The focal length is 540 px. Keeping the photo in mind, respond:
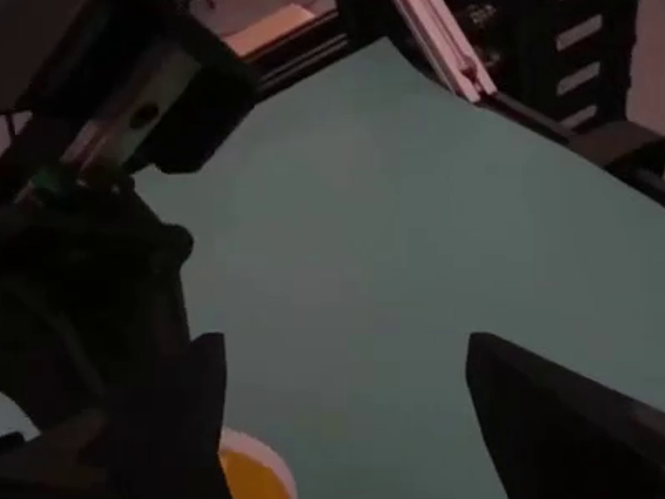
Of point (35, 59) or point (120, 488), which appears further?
point (35, 59)

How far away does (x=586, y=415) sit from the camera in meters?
0.071

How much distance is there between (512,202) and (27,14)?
8.86 inches

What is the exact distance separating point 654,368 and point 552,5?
1.180 ft

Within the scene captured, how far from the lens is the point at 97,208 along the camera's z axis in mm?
104

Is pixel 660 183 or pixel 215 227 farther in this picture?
pixel 215 227

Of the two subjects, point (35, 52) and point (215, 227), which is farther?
point (215, 227)

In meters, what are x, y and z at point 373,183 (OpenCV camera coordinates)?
(0.022, -0.037, 0.305)

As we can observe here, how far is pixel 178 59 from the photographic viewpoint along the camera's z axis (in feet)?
0.344

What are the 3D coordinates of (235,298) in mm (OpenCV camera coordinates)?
(-51, 25, 276)

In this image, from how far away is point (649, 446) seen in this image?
0.207ft

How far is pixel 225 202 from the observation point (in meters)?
0.336

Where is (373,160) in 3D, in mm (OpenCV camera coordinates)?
(23, -52, 320)

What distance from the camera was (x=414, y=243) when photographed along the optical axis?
0.265 metres

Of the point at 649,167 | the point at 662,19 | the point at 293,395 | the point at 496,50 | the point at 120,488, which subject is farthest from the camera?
the point at 662,19

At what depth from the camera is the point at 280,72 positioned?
41.4 cm

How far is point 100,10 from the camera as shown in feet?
0.290

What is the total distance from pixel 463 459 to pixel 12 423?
219mm

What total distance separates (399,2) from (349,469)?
0.946 ft

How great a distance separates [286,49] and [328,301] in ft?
0.863

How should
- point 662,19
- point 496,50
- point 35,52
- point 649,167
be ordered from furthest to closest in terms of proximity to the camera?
point 662,19 → point 496,50 → point 649,167 → point 35,52

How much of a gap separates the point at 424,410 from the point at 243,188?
0.626 ft

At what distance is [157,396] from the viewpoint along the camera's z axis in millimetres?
75
